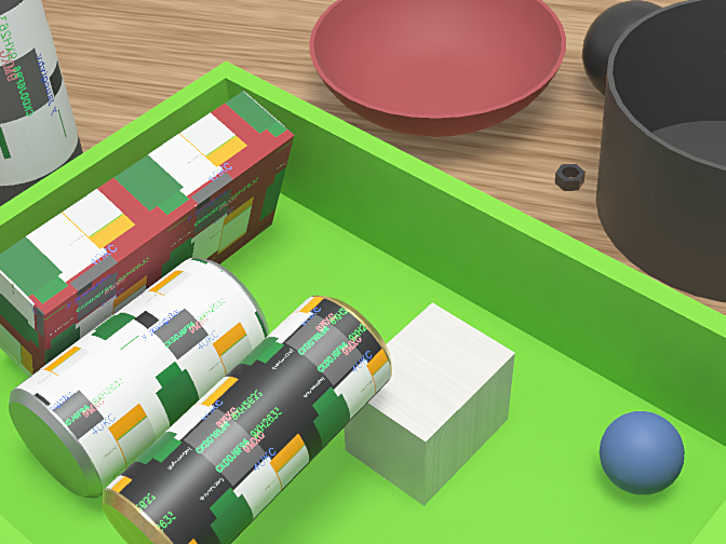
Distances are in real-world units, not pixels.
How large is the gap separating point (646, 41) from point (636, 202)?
0.113 metres

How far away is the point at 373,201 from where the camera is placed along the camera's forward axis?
26.86 inches

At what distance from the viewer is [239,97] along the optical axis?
66.0 cm

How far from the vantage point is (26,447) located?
61.5 cm

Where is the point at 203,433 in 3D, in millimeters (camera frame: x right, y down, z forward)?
(-66, 66, 491)

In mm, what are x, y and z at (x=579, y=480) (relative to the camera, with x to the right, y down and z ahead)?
(106, 102, 585)

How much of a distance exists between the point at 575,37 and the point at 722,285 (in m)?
0.269

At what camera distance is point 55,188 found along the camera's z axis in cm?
64.8

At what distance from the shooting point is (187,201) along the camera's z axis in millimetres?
617

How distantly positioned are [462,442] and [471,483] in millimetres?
24

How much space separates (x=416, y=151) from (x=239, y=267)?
150 millimetres

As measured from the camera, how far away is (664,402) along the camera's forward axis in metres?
0.608

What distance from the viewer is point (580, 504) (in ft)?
1.888

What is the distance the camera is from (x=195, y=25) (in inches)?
35.03

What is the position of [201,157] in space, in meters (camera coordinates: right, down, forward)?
(-0.086, -0.061, 0.634)

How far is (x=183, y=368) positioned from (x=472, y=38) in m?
0.375

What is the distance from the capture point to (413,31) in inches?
33.31
